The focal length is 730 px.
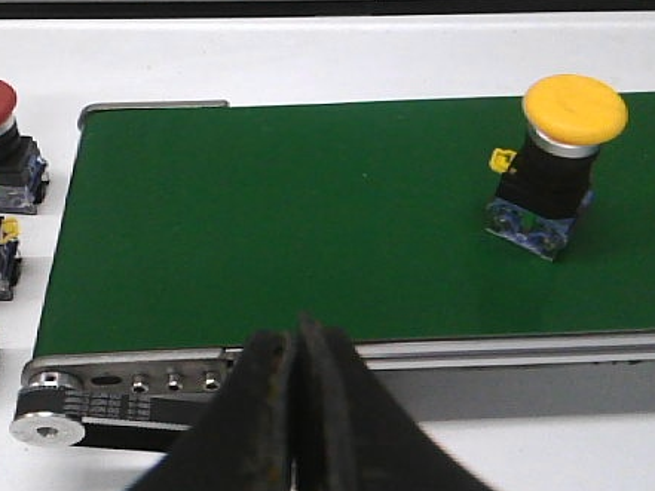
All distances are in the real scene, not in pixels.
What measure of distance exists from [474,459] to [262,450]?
28.8cm

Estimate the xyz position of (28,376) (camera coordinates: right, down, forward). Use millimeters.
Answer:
(-117, 51, 285)

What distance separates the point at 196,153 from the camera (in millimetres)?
364

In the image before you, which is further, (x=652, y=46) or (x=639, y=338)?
(x=652, y=46)

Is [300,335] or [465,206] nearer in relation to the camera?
[300,335]

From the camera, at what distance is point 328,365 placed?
0.096 m

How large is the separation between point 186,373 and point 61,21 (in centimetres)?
37.1

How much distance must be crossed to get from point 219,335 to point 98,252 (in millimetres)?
72

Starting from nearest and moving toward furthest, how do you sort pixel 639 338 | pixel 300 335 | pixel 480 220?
pixel 300 335
pixel 639 338
pixel 480 220

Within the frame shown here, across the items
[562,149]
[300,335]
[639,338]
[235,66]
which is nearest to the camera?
[300,335]

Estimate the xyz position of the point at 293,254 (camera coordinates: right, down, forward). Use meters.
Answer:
(-0.015, 0.004, 0.325)

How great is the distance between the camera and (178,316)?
301mm

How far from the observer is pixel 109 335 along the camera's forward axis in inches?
11.56

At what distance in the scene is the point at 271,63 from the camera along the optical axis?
525 millimetres

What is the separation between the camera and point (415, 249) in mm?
329

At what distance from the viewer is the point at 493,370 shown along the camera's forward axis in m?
0.318

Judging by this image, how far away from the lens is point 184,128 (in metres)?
0.375

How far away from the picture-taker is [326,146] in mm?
371

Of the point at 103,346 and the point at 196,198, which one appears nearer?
the point at 103,346

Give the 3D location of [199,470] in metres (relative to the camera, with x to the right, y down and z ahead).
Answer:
(-0.012, 0.021, 0.070)

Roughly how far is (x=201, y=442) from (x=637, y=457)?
31.9 centimetres

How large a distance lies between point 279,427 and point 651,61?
0.538m

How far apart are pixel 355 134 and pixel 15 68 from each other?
28.1 cm
